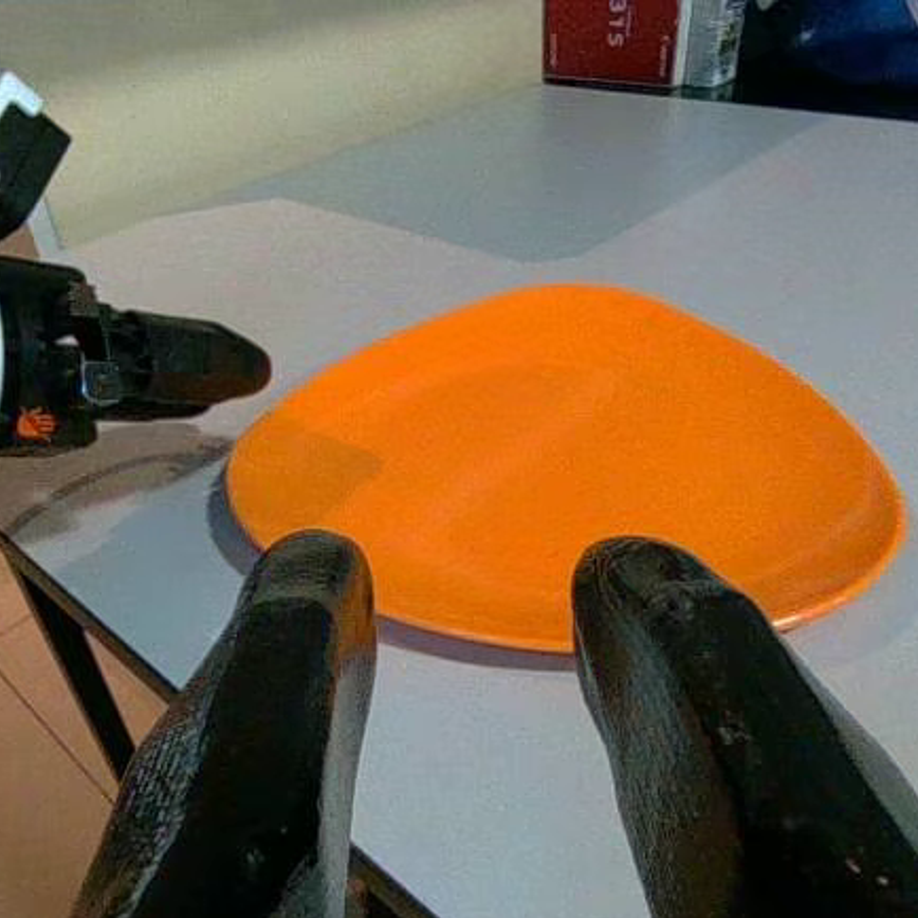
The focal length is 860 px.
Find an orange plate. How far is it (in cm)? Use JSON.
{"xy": [536, 424], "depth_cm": 34.4}
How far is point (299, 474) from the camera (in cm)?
32.9
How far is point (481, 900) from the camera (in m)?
0.188
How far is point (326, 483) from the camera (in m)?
0.332
